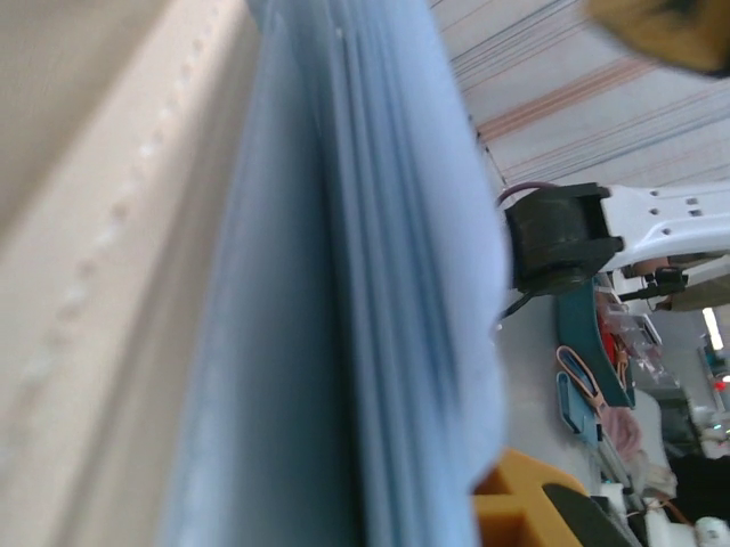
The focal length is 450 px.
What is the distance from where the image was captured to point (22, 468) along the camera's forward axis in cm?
14.8

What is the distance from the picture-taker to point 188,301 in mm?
210

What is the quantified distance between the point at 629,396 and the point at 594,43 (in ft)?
1.884

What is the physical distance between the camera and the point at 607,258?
13.96 inches

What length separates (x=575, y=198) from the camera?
14.58 inches

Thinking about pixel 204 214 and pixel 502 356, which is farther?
pixel 502 356

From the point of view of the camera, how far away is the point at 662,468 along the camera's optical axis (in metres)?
1.285

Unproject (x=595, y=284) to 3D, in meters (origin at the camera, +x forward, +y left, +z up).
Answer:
(0.747, -0.398, -0.023)

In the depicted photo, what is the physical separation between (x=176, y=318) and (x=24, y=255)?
63mm

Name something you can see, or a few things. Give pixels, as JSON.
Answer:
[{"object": "card holder", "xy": [342, 296]}]

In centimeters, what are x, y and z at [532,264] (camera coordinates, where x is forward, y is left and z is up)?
(37.1, -14.3, 0.5)

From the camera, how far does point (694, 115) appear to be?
1.927 ft

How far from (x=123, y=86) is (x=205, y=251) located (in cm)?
9.2

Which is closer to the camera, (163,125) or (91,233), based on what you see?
(91,233)

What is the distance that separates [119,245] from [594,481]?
79.7 cm

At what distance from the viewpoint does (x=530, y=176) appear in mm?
709

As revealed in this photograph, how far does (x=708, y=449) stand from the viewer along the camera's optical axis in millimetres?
2657

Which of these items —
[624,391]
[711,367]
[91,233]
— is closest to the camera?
[91,233]
